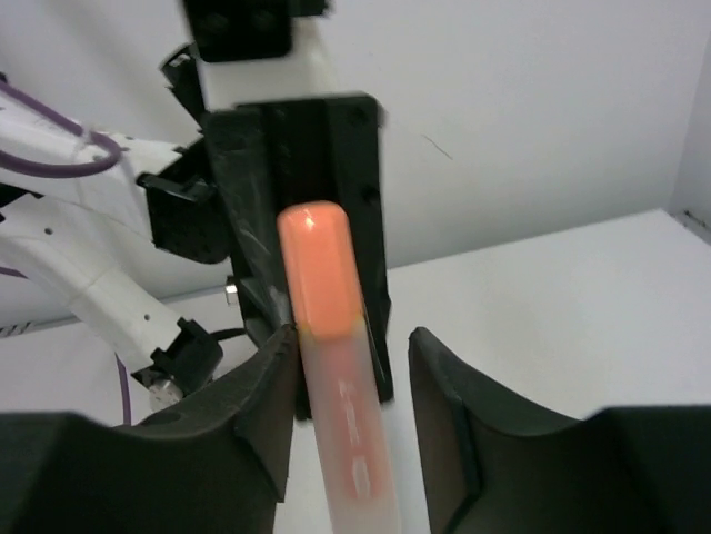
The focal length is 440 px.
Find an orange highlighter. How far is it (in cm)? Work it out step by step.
Pixel: (314, 234)
Opposite edges: (305, 376), (371, 364)
Span in the image = √((371 - 305)² + (376 - 364)²) = 67 px
True span ≈ 2.2 cm
Depth = focal length · true span / span in the image = 440 · 2.2 / 67 = 14.4 cm
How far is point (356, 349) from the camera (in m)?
0.143
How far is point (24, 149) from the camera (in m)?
0.304
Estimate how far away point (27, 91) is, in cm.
65.2
